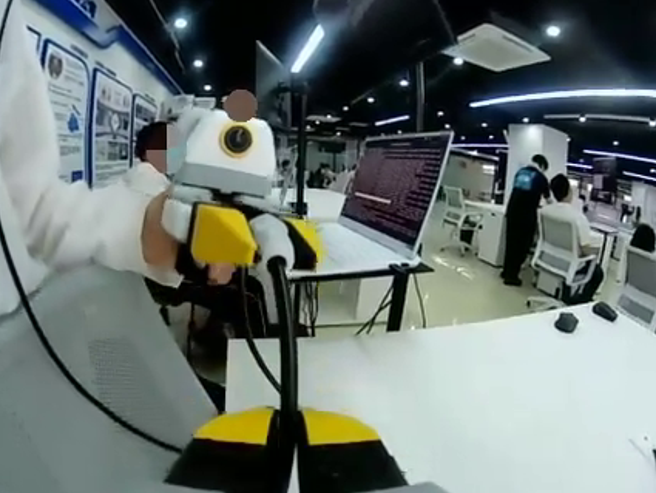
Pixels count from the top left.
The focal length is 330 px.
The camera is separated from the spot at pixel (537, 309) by 99.4 inches.
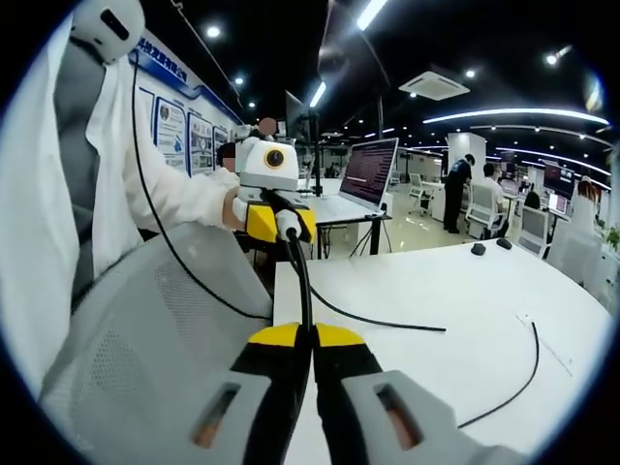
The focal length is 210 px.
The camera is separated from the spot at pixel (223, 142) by 138.0 inches.
